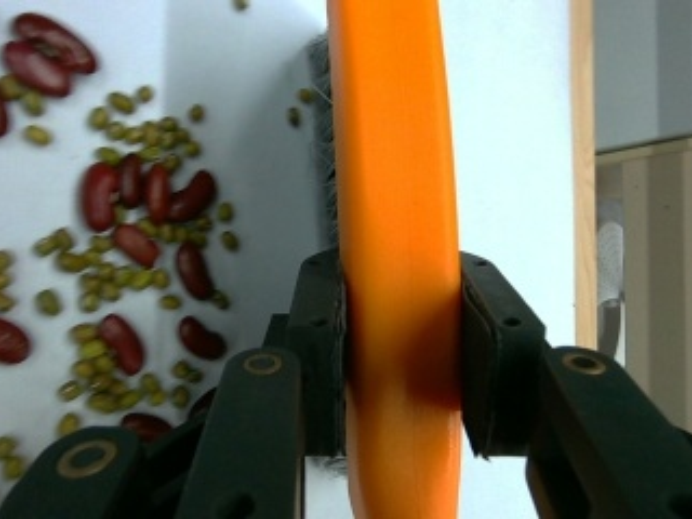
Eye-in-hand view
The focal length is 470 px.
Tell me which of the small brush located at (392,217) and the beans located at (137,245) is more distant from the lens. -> The beans
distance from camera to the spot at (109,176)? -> 110 mm
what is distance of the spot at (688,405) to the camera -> 1102 mm
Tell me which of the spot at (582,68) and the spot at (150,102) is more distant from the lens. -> The spot at (582,68)
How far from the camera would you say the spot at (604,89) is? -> 1207 mm
